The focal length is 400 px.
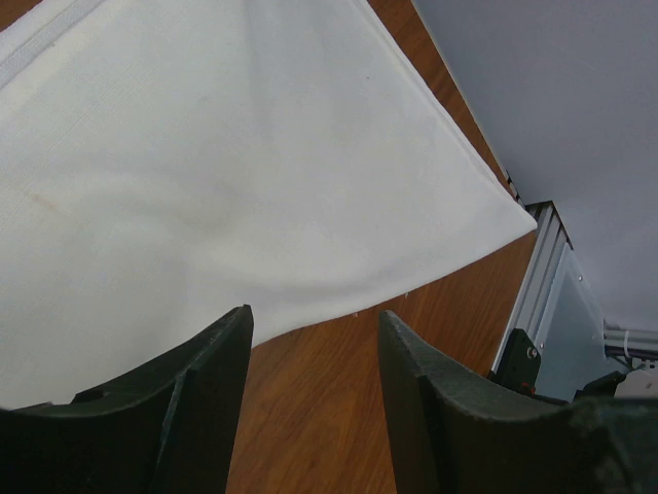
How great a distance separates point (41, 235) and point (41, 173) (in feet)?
0.099

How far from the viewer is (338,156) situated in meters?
0.317

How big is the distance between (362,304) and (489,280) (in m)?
0.203

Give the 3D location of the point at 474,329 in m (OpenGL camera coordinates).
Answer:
(0.150, -0.086, -0.432)

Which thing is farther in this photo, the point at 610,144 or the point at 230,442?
the point at 610,144

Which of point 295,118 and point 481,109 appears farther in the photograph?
point 481,109

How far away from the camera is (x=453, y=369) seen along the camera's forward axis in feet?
0.292

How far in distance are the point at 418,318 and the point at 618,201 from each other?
0.340 meters

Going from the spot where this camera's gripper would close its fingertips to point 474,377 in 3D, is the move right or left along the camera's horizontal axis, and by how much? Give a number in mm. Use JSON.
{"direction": "right", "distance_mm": 38}

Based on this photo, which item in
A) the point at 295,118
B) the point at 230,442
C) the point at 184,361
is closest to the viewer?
the point at 184,361

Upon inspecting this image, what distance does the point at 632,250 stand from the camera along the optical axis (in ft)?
1.817

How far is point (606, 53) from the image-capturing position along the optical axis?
1.282 ft

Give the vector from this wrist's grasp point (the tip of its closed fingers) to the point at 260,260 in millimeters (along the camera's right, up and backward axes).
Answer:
(-42, 17, -120)

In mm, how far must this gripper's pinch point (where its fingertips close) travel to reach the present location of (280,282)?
133

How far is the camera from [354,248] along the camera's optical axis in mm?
324

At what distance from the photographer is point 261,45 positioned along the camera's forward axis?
27.6 cm

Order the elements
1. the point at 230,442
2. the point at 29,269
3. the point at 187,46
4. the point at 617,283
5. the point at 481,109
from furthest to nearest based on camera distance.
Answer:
1. the point at 617,283
2. the point at 481,109
3. the point at 187,46
4. the point at 29,269
5. the point at 230,442

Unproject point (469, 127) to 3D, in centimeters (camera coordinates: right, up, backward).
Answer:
(15.0, 13.8, -44.7)

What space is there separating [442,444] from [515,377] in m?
0.456

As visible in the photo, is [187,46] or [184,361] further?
[187,46]

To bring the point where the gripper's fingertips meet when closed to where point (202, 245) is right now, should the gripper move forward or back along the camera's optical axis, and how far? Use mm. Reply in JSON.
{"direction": "forward", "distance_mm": 95}

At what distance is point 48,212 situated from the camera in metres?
0.194

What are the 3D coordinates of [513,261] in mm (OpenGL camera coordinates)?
(221, -14, -496)

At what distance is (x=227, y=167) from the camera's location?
256mm

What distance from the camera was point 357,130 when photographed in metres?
0.331

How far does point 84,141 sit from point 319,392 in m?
0.219

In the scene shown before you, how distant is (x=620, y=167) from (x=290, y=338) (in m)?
0.447
